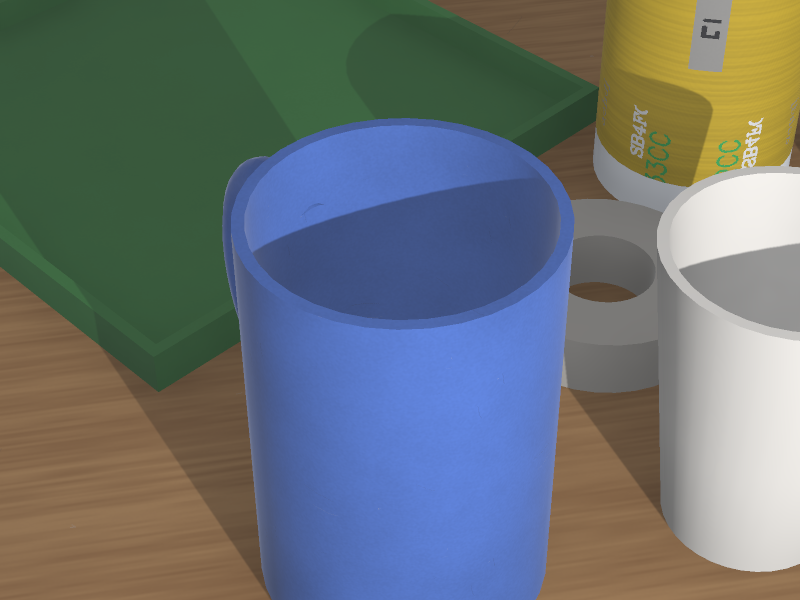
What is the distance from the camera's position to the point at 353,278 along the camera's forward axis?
0.416 m

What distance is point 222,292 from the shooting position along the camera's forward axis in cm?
51.2

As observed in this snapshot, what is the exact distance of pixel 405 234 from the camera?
0.410 metres

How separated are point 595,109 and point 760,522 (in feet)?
0.700

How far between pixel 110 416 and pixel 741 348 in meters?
0.194

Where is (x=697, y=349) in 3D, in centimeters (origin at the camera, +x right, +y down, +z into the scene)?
(7.0, 1.2, 38.2)

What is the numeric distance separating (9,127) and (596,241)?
21.9 cm

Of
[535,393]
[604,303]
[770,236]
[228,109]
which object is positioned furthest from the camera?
[228,109]

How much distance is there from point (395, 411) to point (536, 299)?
0.039 meters

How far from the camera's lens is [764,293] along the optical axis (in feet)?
1.416

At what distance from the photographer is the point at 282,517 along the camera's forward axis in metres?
0.390

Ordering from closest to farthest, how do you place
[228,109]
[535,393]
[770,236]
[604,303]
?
1. [535,393]
2. [770,236]
3. [604,303]
4. [228,109]

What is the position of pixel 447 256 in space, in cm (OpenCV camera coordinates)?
(1.2, -1.1, 41.2)

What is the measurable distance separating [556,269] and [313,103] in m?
0.263

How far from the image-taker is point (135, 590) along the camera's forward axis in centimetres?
42.6

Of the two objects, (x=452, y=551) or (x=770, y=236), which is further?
(x=770, y=236)

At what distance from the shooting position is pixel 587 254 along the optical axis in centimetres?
51.2

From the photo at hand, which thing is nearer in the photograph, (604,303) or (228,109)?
(604,303)

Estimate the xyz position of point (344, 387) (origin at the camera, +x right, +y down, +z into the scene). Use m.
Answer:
(-0.012, 0.019, 0.346)

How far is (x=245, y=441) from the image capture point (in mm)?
467

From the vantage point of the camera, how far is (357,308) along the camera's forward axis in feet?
1.388

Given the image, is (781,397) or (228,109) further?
(228,109)

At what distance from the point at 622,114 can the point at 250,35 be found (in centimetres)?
16.8
